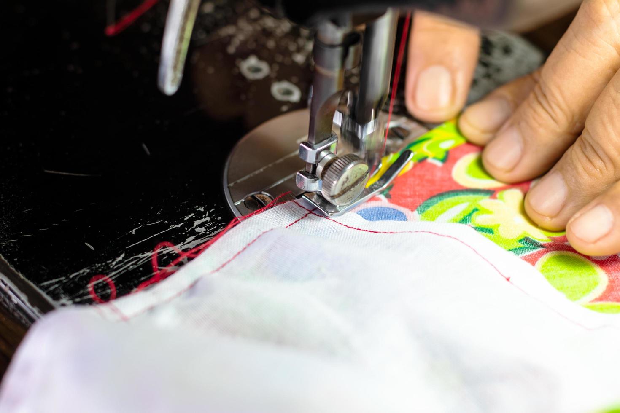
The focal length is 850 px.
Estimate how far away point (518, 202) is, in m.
0.20
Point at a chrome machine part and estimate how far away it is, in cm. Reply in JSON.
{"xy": [281, 161], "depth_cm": 20.8}
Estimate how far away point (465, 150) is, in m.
0.22
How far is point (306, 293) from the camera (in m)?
0.17
